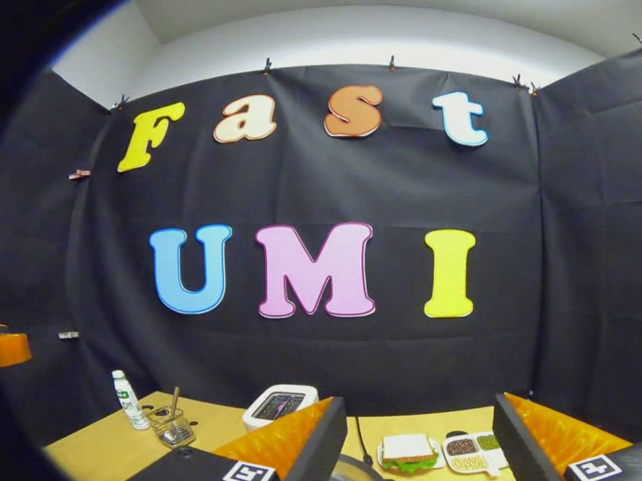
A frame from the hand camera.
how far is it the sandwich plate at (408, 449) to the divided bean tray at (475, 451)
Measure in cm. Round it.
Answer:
About 14 centimeters
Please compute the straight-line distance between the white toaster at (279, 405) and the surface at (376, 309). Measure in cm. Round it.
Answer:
About 44 centimeters
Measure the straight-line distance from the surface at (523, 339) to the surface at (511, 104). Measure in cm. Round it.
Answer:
About 107 centimeters
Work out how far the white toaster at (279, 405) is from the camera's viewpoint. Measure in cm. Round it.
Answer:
About 54 centimeters
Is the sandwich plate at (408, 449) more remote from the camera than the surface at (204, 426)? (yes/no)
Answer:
No
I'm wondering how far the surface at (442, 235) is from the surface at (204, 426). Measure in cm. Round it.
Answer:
About 98 centimeters
